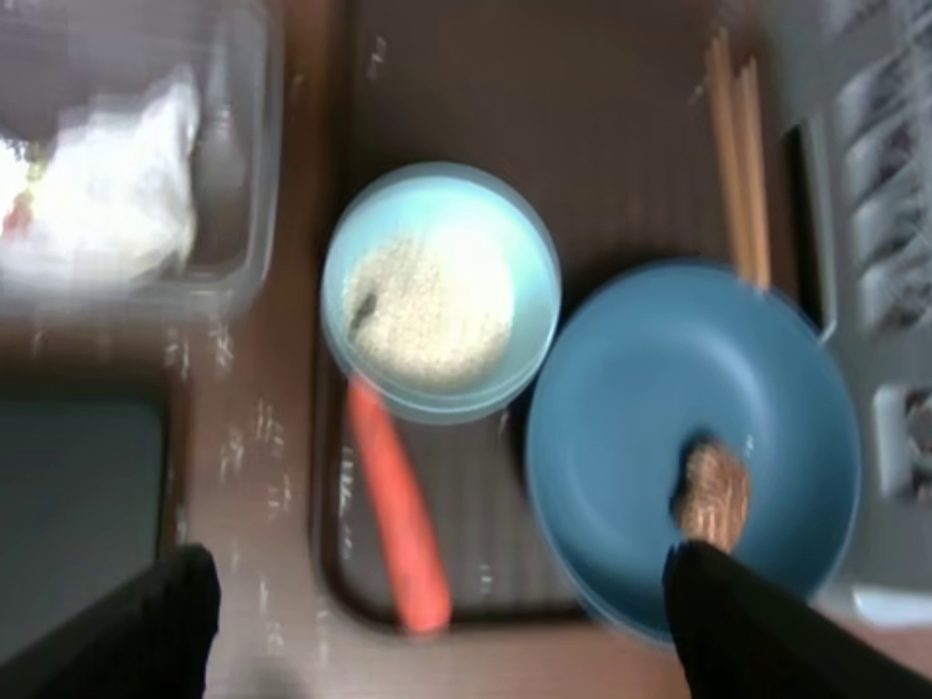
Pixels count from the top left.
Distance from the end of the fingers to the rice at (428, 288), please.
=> 0.258 metres.
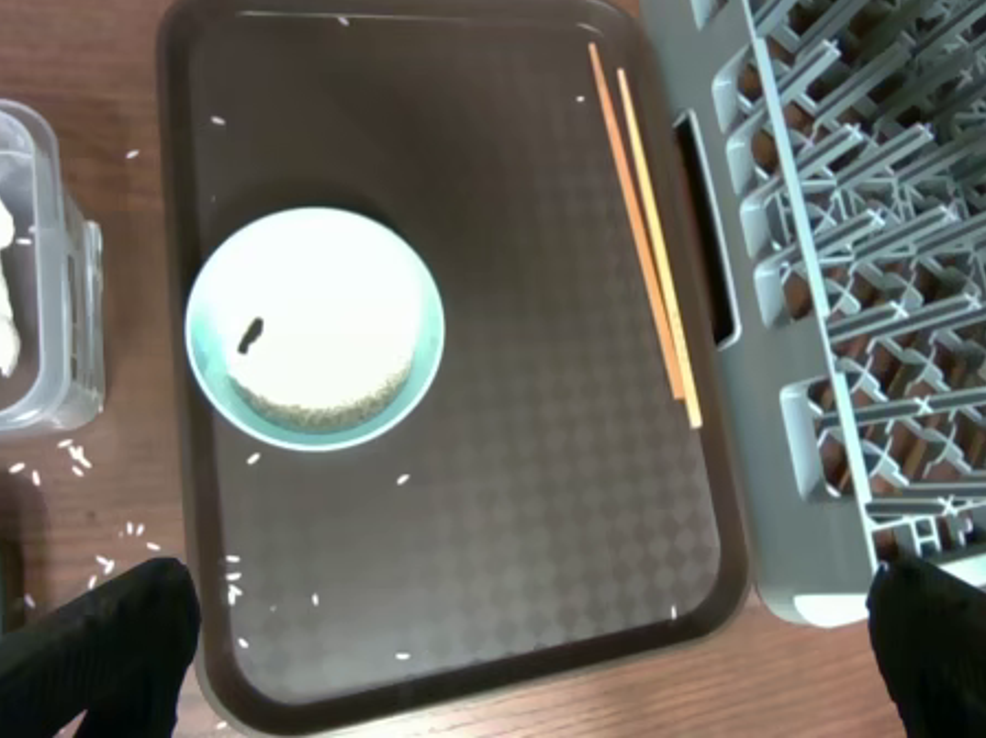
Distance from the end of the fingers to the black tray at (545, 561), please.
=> 0.315 metres.
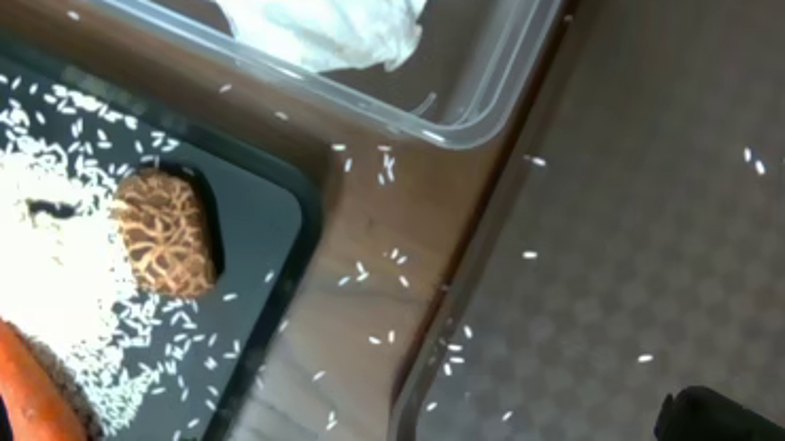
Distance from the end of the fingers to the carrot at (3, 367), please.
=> 0.269 metres.
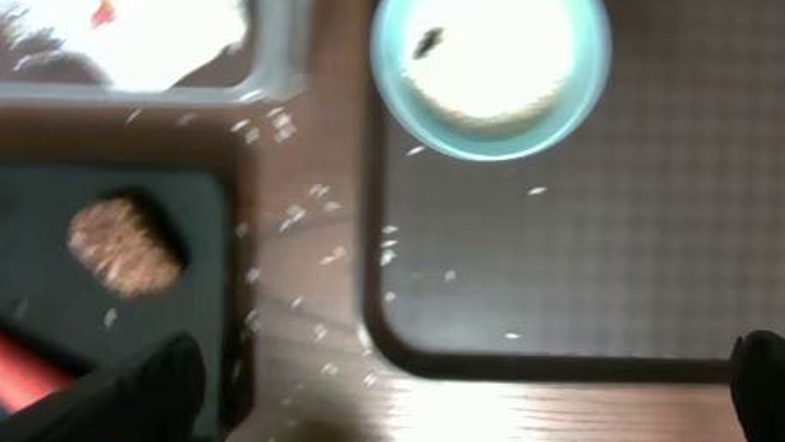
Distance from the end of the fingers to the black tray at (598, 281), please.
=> 0.265 metres.
